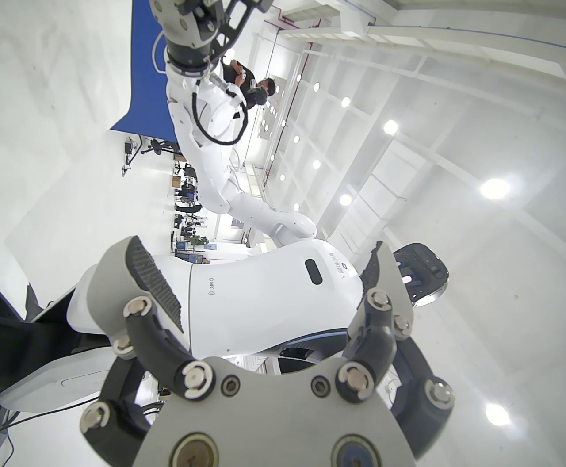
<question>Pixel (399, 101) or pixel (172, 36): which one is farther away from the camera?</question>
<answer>pixel (399, 101)</answer>
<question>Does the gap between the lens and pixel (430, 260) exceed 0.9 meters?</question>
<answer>No.</answer>
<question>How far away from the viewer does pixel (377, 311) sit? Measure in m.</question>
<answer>0.08</answer>
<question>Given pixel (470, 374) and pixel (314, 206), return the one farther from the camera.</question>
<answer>pixel (314, 206)</answer>
